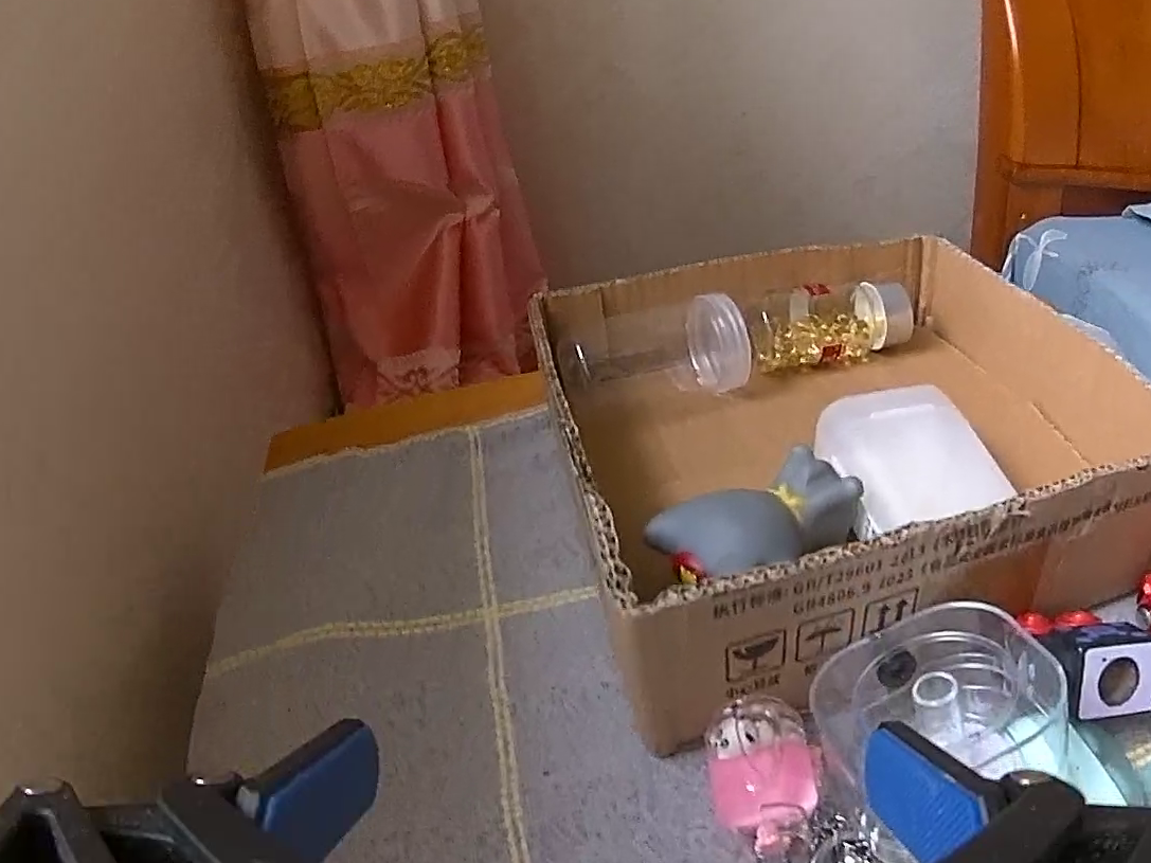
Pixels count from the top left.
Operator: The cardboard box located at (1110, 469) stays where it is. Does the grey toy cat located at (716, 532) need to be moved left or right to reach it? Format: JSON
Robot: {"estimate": "right"}
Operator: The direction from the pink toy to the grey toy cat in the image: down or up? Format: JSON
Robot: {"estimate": "up"}
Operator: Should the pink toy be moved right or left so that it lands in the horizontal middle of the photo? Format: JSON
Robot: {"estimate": "left"}
